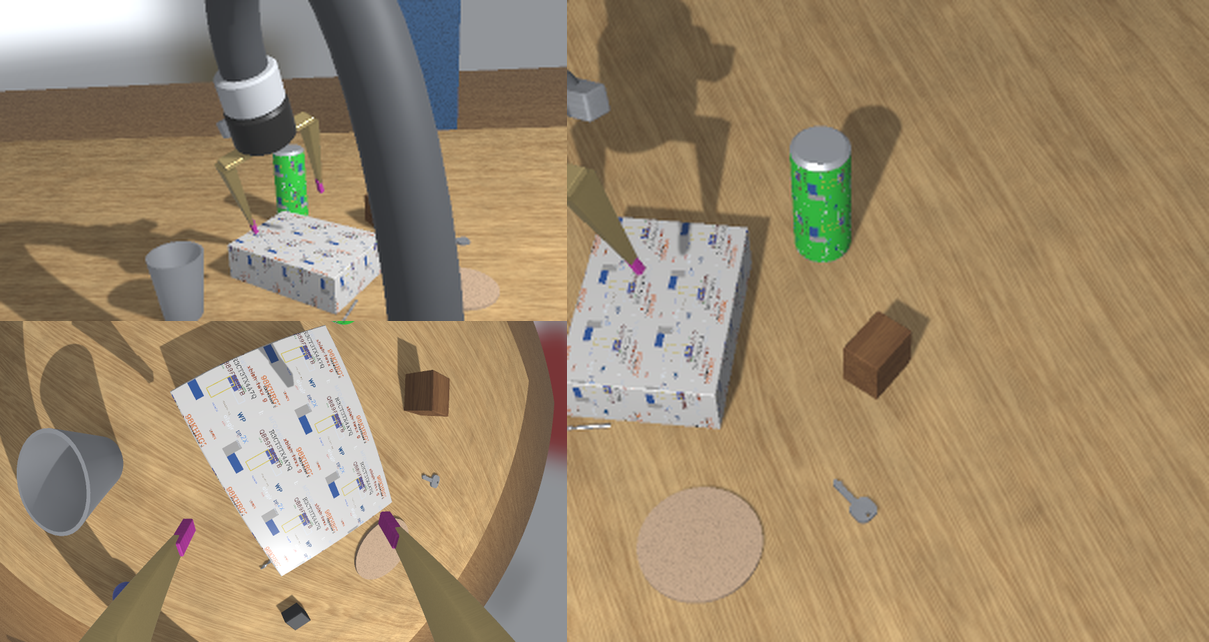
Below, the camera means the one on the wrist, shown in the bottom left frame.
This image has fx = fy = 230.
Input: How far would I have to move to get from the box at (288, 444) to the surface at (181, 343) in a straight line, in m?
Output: 0.141m.
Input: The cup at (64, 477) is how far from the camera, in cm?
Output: 13.9cm.
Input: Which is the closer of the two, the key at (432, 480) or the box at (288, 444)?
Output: The box.
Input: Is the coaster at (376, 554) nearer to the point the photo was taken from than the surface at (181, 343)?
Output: Nope.
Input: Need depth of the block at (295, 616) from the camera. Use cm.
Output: 26.4cm.
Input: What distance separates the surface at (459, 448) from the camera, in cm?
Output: 31.8cm.
